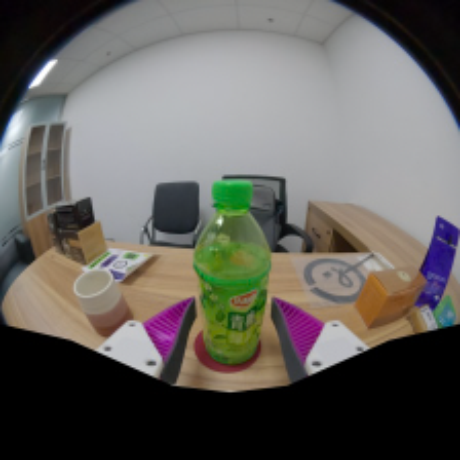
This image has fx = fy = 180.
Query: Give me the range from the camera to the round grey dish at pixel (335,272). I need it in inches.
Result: approximately 13.8 in
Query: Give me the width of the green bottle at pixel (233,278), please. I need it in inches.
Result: approximately 2.2 in
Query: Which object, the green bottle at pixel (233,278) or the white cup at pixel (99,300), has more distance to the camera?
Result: the white cup
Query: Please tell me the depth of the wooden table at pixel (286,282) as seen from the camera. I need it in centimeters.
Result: approximately 33.4 cm
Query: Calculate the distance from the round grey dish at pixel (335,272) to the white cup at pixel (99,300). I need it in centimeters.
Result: approximately 44.5 cm
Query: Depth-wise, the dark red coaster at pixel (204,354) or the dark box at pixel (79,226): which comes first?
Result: the dark red coaster
